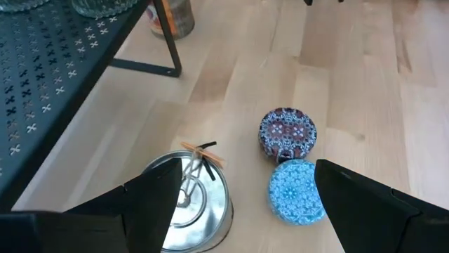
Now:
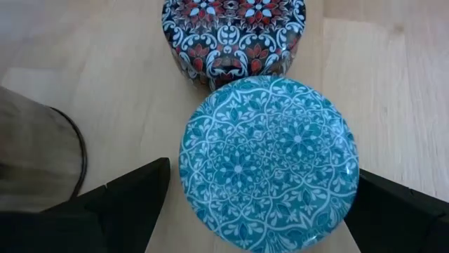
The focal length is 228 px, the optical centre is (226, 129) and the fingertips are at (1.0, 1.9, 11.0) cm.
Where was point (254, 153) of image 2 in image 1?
[296, 188]
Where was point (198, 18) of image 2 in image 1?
[275, 134]
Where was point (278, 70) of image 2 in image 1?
[304, 157]
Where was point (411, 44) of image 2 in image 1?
[368, 146]
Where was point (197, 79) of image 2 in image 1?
[270, 156]
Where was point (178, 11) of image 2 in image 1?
[267, 130]
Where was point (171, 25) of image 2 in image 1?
[264, 135]
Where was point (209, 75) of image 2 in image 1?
[277, 156]
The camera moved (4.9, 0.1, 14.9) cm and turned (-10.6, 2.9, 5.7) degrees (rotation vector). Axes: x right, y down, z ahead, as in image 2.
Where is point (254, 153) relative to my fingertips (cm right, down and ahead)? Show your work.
Match in image 1: (296, 188)
Lens distortion: small
Corrected for the turn = (296, 188) rotated by (10.6, -2.9, -5.7) degrees = (285, 138)
Disparity in x = 285 − 254 = 31 px
Pixels from centre = 285 − 226 = 59 px
Depth = (focal length × move right − pixels from centre × move ahead) ÷ disparity = (228 × 4.9 − 59 × 14.9) ÷ 31 = (1117.2 − 879.1) ÷ 31 = 238.1 ÷ 31 = 7.7 cm
Right of the camera = (x − centre x) × depth ÷ focal length = (254 − 226) × 7.7 ÷ 228 = 0.9 cm
Down from the camera = (y − centre y) × depth ÷ focal length = (153 − 129) × 7.7 ÷ 228 = 0.8 cm
From the fingertips = (right, down, depth) − fingertips = (0.9, 0.8, 7.7) − (1.0, 1.9, 11.0) = (-0.1, -1.1, -3.3) cm
Between the fingers? no
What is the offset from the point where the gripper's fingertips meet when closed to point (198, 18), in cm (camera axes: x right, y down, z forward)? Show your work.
Match in image 1: (275, 134)
Lens distortion: small
Corrected for the turn = (275, 134) rotated by (10.6, -2.9, -5.7) degrees = (262, 87)
Disparity in y = 87 − 18 = 69 px
Pixels from centre = 87 − 129 = -42 px
Depth = (focal length × move down − pixels from centre × move ahead) ÷ disparity = (228 × 0.1 − (-42) × 14.9) ÷ 69 = (22.8 − (-625.8)) ÷ 69 = 648.6 ÷ 69 = 9.4 cm
Right of the camera = (x − centre x) × depth ÷ focal length = (198 − 226) × 9.4 ÷ 228 = -1.2 cm
Down from the camera = (y − centre y) × depth ÷ focal length = (18 − 129) × 9.4 ÷ 228 = -4.6 cm
From the fingertips = (right, down, depth) − fingertips = (-1.2, -4.6, 9.4) − (1.0, 1.9, 11.0) = (-2.2, -6.5, -1.6) cm
Between the fingers? no
